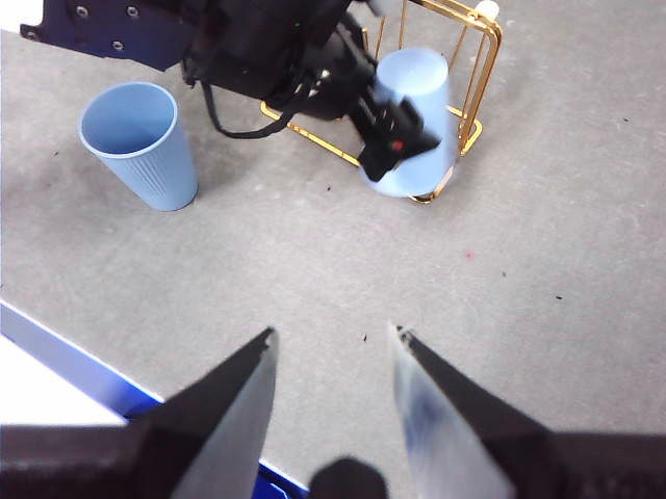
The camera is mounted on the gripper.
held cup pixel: (x=434, y=111)
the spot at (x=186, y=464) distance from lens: 0.069 metres
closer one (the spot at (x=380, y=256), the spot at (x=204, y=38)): The spot at (x=204, y=38)
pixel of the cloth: Not found
